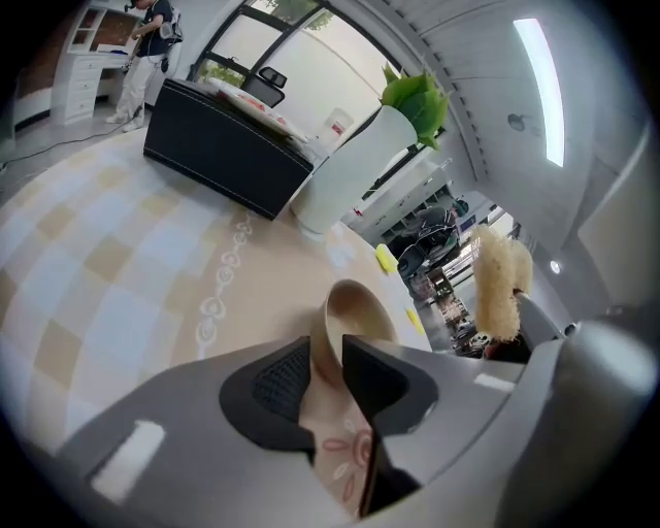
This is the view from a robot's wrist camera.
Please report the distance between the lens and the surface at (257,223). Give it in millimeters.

190 mm

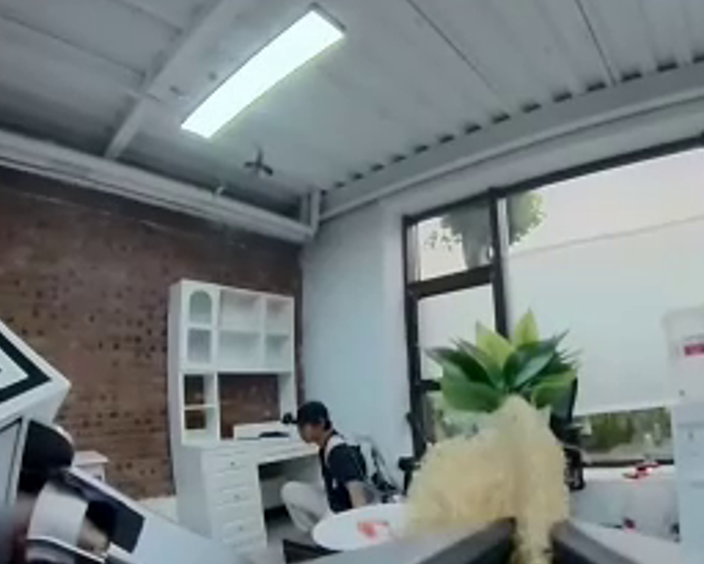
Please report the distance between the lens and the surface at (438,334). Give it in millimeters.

3413 mm

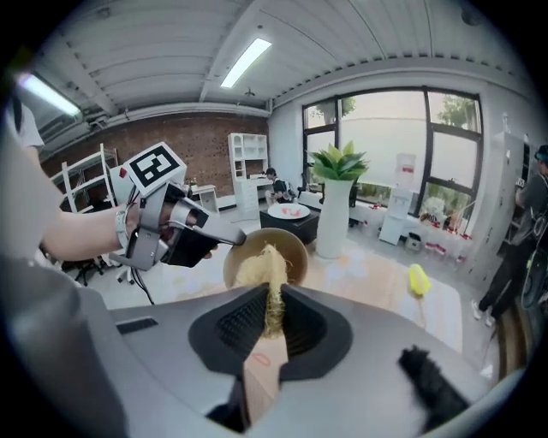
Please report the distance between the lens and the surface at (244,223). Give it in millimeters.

2738 mm

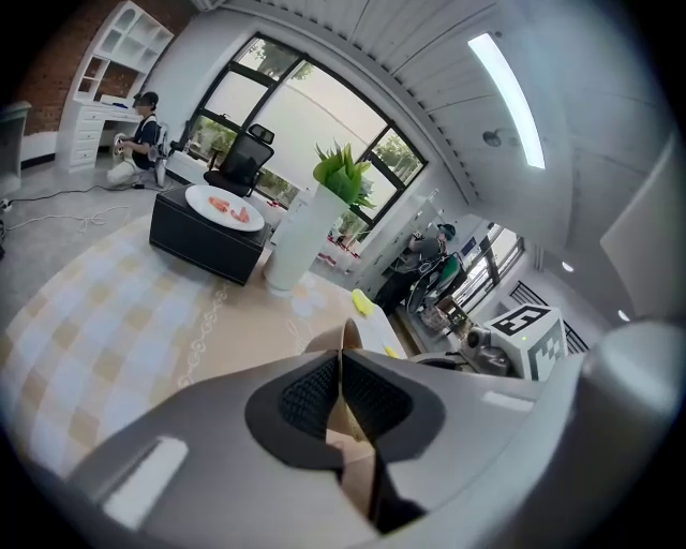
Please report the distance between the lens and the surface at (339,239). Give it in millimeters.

2740 mm

